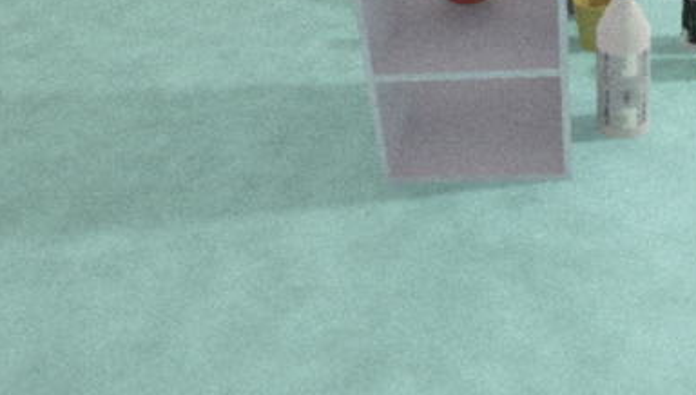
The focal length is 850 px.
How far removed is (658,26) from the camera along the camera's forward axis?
128.0 cm

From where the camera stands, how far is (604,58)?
99.7 centimetres

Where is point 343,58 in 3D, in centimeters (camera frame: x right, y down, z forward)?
(-0.7, -22.1, 135.5)

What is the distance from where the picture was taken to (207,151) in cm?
118.7

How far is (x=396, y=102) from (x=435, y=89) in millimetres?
140

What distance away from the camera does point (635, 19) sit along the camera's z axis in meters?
0.962

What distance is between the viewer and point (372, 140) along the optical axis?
3.744 feet

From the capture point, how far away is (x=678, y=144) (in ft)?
3.334

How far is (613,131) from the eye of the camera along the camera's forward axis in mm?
1046

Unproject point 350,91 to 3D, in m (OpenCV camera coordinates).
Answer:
(0.004, -0.158, 1.262)

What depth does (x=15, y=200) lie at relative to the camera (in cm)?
116.4

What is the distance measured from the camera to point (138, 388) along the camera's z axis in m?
0.854

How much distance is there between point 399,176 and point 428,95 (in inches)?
7.86

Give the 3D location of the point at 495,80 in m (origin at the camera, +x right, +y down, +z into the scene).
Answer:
(0.211, -0.168, 1.202)

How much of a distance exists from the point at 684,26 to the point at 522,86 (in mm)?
265
